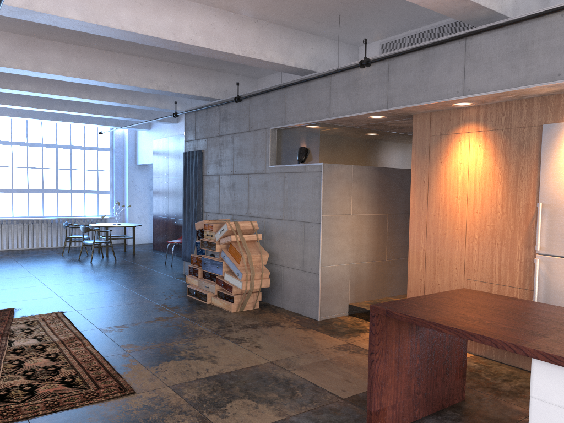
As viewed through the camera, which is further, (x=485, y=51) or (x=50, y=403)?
(x=485, y=51)

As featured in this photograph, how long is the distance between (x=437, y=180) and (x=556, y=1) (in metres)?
2.20

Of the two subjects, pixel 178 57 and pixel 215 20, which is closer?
pixel 215 20

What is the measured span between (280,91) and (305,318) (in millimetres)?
3333

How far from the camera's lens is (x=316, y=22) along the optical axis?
6394 millimetres

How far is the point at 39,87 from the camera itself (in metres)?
8.94

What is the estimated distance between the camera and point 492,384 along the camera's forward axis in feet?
14.9

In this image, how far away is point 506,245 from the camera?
501 centimetres

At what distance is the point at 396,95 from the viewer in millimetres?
5485

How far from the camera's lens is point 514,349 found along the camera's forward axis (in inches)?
103

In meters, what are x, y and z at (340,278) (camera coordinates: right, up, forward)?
(0.53, -0.79, 6.86)

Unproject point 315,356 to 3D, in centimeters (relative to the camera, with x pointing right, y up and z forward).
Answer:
(14, -144, 521)

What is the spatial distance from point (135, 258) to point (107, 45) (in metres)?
6.01

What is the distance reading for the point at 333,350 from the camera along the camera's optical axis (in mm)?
5439

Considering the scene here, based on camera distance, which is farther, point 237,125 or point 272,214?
point 237,125

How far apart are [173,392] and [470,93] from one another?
3.91 m

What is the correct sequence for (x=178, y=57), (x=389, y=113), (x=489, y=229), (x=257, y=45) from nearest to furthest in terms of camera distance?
(x=489, y=229)
(x=389, y=113)
(x=257, y=45)
(x=178, y=57)

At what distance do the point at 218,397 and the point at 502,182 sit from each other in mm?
3477

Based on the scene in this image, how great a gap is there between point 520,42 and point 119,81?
6.22 m

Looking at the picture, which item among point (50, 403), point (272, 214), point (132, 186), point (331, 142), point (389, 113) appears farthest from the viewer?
point (132, 186)

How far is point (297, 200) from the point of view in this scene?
6989 millimetres

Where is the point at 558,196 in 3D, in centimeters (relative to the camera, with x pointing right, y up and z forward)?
(238, 24, 454)

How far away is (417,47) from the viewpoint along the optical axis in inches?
202
